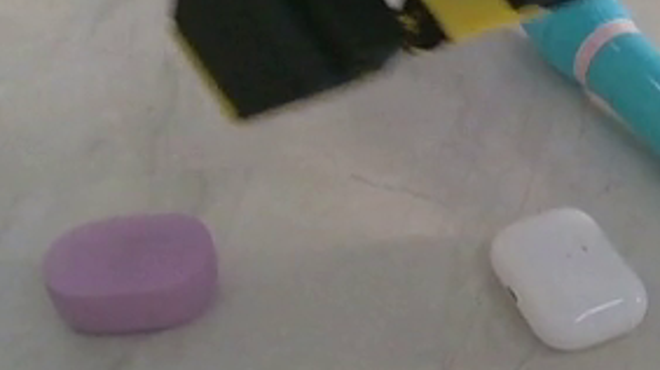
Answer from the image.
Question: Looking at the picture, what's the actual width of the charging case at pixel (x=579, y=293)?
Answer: roughly 4.2 cm

